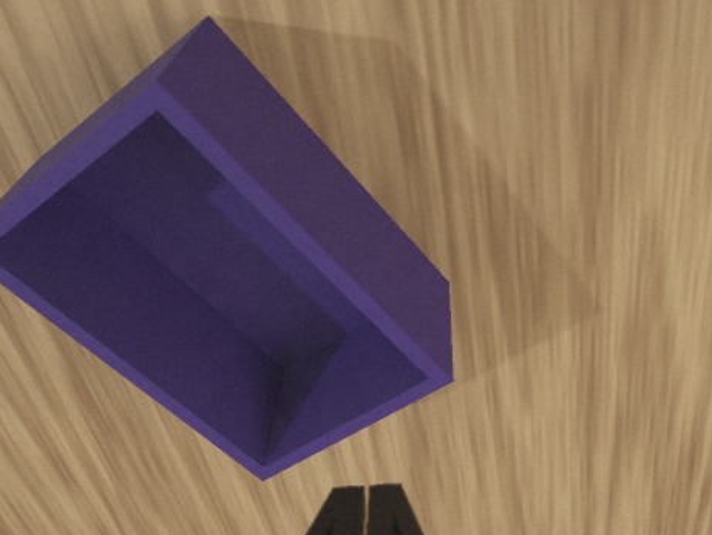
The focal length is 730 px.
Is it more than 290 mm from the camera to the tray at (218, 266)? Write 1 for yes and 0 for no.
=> 0
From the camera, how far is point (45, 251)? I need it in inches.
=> It's 7.2 in away.
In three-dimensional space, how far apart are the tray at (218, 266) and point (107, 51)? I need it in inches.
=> Best guess: 2.6 in.
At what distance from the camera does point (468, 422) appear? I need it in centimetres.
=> 25.0 cm, roughly.
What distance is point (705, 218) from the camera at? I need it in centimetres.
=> Estimated at 19.5 cm.
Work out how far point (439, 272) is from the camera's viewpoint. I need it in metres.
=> It's about 0.212 m away.
